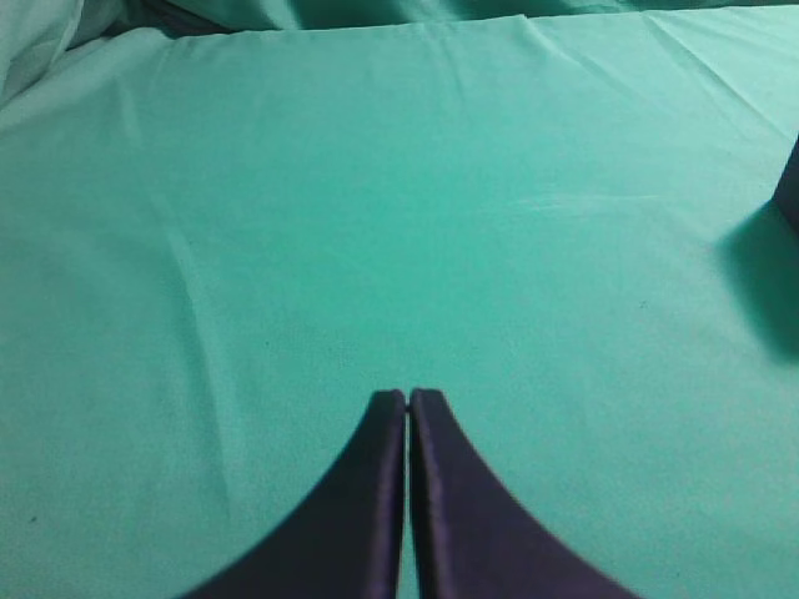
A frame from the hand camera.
To line up with the cube at x=789, y=187, the gripper must shift right.
The cube at x=789, y=187 appears at a camera distance of 36.1 centimeters.
